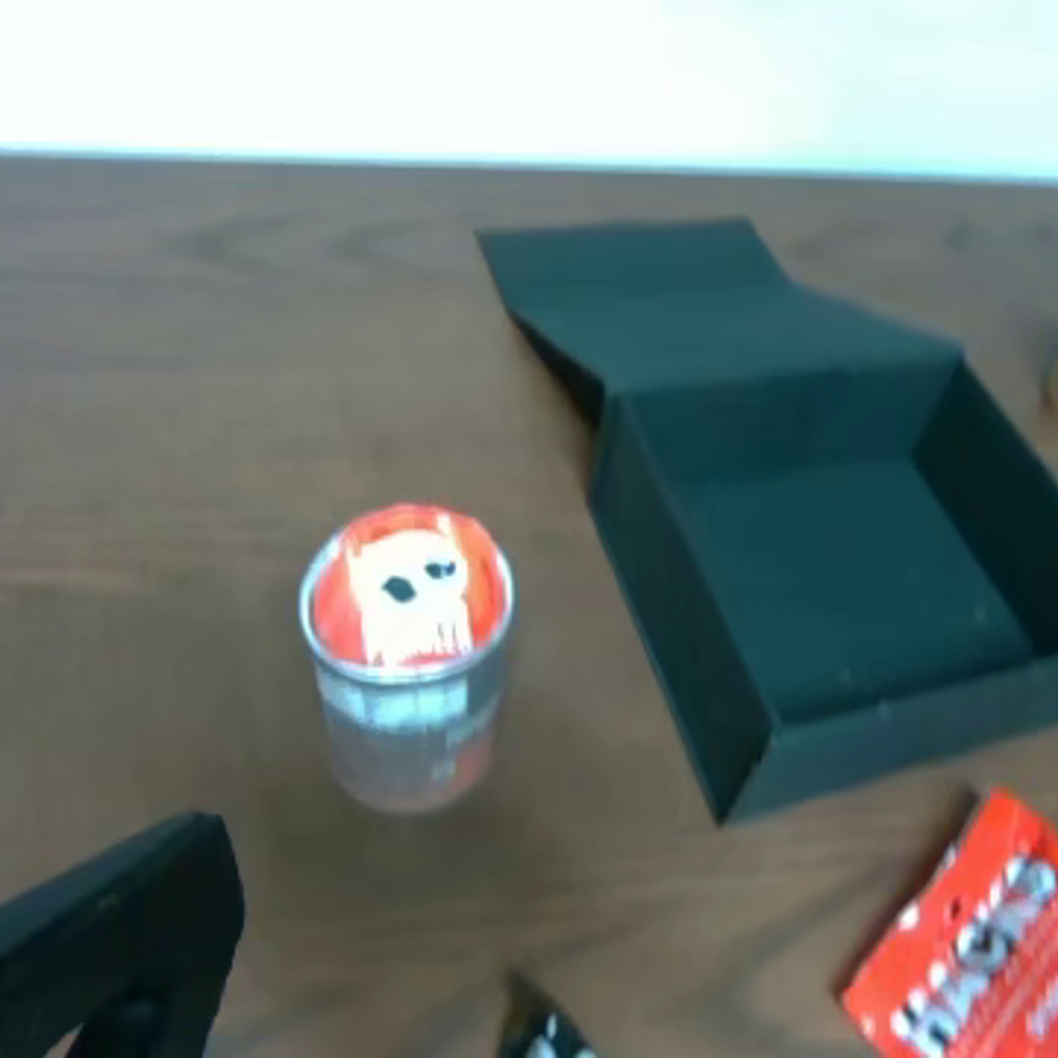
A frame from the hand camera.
Looking at the box at (891, 612) and the container at (409, 598), which would measure shorter in length if you took a ruler to it?
Answer:
container
To reach the box at (891, 612), does the container at (409, 598) need to go left or right, judging by the image?
Answer:
right
To reach the box at (891, 612), which is stationary, would the container at (409, 598) move closer to the camera or farther from the camera?
Answer:
farther
